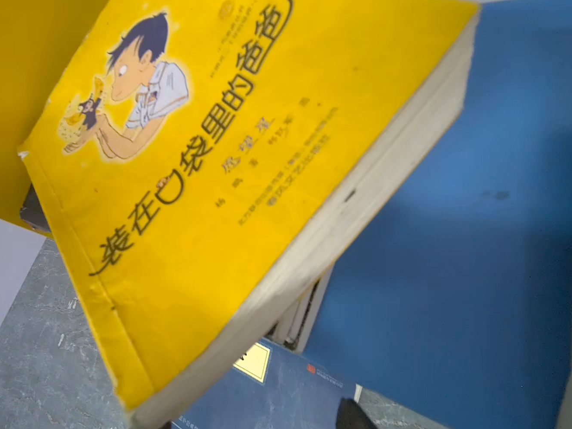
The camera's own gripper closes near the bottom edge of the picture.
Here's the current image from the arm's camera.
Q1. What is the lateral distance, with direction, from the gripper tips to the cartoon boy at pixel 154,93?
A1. 1.8 in to the left.

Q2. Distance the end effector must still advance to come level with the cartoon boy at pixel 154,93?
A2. Approximately 3.5 in.

